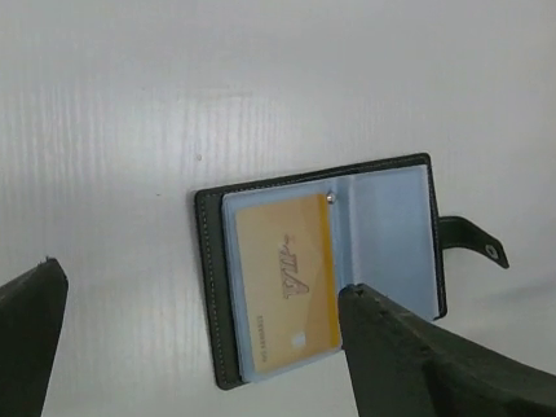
How far from the camera would you say the black card holder is? A rough figure will do. Reply in plain English.
Answer:
The camera sees the black card holder at a depth of 318 mm.
Can you estimate how long the gold-orange credit card is? A rough figure will do. Reply in plain English.
Answer:
The object referred to as the gold-orange credit card is roughly 86 mm long.
what depth is the gold-orange credit card at
A rough figure will do. Reply in plain English.
Answer:
The distance from the camera to the gold-orange credit card is 259 mm.
